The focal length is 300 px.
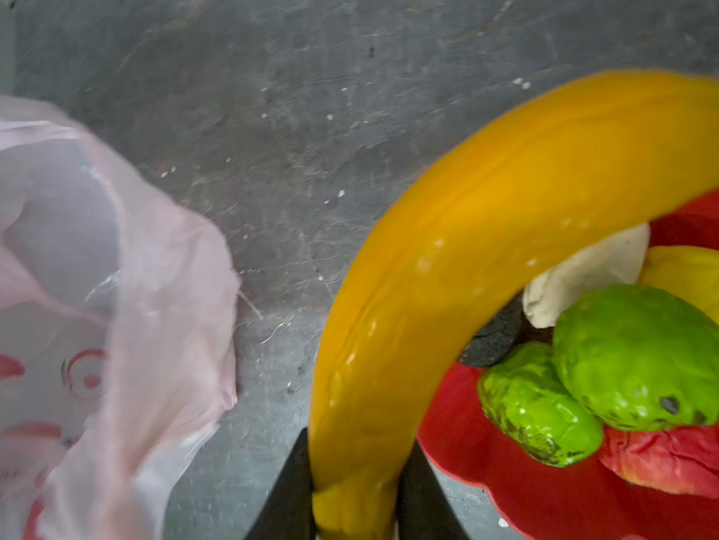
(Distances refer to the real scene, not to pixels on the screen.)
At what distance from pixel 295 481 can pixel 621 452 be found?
8.49 inches

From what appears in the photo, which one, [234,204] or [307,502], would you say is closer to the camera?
[307,502]

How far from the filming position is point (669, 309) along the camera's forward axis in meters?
0.137

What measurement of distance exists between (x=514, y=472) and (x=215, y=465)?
0.299 meters

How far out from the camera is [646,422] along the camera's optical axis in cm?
13.1

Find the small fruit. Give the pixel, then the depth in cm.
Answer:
(717, 294), 16.1 cm

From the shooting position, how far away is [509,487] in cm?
21.5

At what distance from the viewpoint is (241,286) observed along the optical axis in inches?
12.58

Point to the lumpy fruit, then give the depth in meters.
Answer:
[592,271], 0.183 meters

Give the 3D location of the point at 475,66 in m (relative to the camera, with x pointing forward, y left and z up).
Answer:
(0.256, -0.098, 0.161)

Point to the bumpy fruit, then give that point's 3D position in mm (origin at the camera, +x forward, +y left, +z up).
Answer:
(647, 355), at (129, -125, -34)

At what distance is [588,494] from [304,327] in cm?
25.1

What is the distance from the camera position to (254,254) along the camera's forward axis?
31.5cm

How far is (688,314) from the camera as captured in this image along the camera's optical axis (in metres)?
0.134

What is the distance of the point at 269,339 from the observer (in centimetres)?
31.2

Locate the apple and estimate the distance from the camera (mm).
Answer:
(670,463), 166 mm

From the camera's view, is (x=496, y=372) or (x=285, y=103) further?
(x=285, y=103)

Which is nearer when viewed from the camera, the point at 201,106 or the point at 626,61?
the point at 626,61

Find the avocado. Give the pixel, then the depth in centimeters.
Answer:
(492, 342), 20.7 centimeters

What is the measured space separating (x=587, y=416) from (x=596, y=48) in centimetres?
25.2

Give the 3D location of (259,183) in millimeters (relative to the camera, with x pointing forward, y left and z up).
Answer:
(313, 103, 83)

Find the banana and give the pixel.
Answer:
[483, 233]

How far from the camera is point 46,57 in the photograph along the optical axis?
395 millimetres
